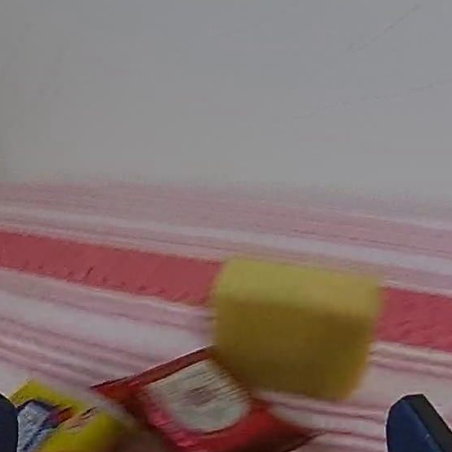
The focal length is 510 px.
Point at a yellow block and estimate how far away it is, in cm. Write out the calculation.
Pixel: (297, 329)
Edges: (215, 317), (371, 340)
Size in pixels = sqrt((371 - 215)^2 + (340 - 317)^2) = 158 px
Real size ≈ 6.3 cm
Distance = focal length * real size / size in pixels = 510 * 6.3 / 158 = 20.3 cm
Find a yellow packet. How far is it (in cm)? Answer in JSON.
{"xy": [69, 432], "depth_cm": 18.4}
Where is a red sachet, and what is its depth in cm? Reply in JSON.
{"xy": [219, 432], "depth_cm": 17.2}
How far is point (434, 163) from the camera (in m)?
0.34
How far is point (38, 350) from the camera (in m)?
0.27
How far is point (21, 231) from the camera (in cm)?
39.2
